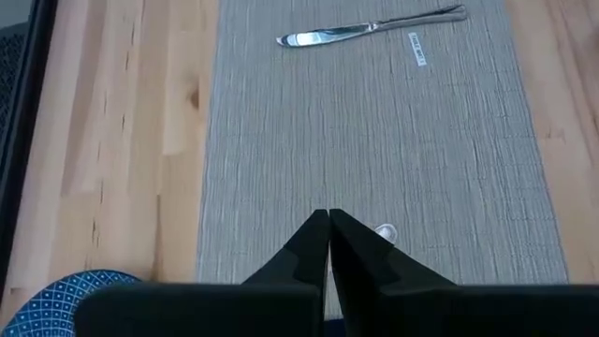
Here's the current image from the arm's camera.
Looking at point [290, 205] and point [317, 246], the one further back is point [290, 205].
Point [572, 54] and point [422, 141] sit about 20.1 cm from each other.
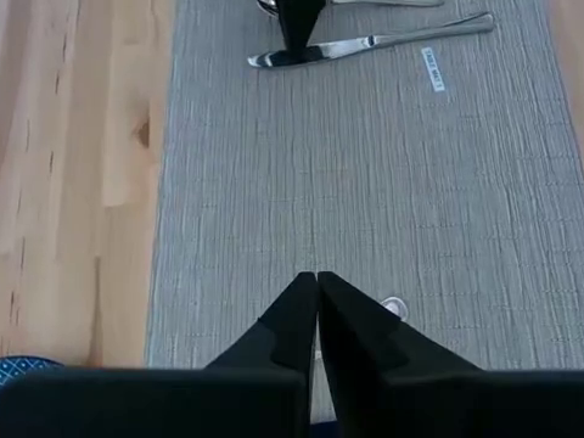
Looking at point [99, 74] and point [563, 297], the one further back is point [99, 74].
Point [99, 74] and point [563, 297] sit about 48.3 cm from each other.
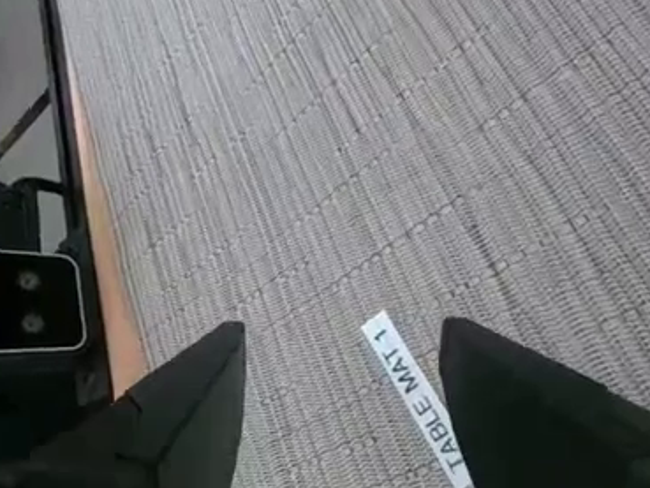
Looking at point [192, 124] and point [605, 413], the one further back is point [192, 124].
Point [432, 277] and point [117, 351] sit about 14.4 cm from each other.
